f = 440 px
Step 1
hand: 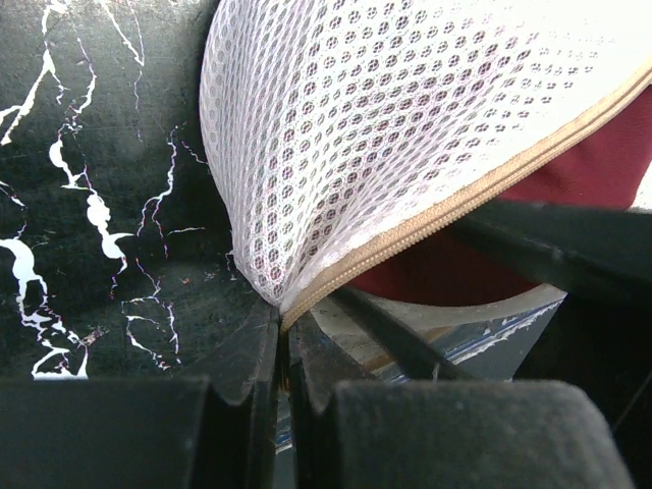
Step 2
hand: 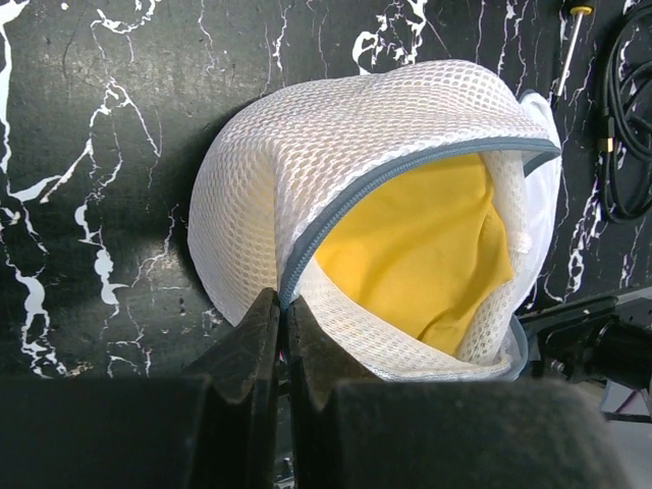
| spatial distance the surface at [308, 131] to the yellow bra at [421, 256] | 10.0 cm |
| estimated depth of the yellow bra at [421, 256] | 22.1 cm |
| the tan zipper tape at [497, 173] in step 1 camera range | 10.6 cm |
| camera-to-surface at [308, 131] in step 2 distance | 14.7 cm |
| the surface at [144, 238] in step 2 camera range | 21.9 cm |
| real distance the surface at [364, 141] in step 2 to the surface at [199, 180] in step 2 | 9.1 cm |
